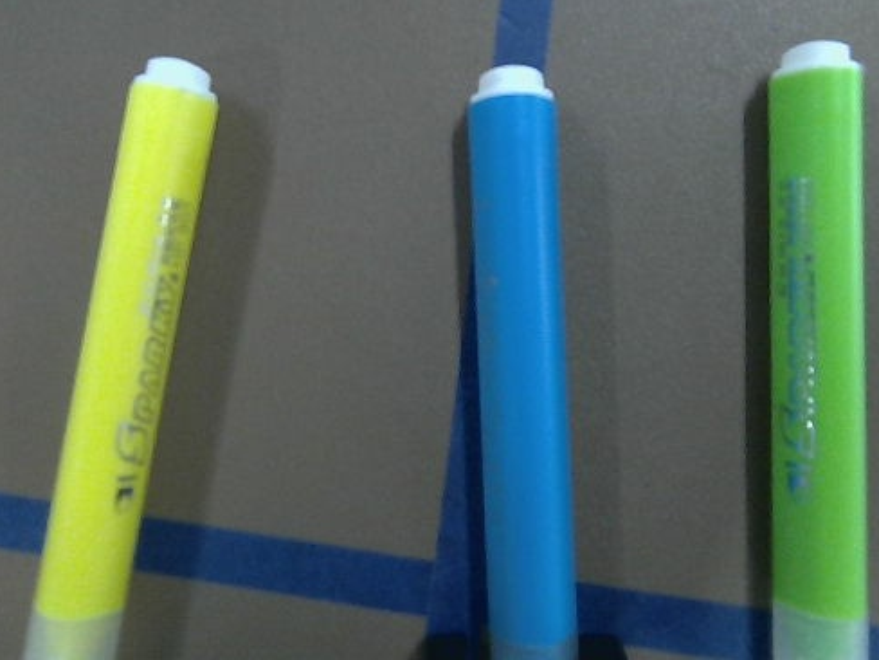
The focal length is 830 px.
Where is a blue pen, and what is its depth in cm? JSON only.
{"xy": [512, 109], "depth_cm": 14.1}
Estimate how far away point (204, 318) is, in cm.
15.6
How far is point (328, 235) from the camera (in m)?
0.156
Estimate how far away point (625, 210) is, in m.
0.155
